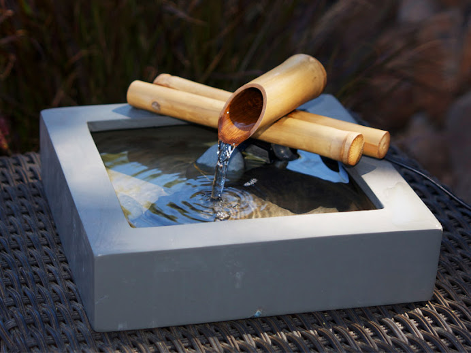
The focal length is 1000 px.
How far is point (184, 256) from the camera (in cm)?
76.5
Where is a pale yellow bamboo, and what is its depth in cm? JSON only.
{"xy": [368, 132], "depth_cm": 90.2}
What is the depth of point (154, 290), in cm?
77.0
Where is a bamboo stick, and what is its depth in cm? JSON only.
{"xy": [269, 134], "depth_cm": 90.9}
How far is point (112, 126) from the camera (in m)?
0.972
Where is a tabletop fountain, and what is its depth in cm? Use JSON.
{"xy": [269, 220], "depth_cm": 79.8}
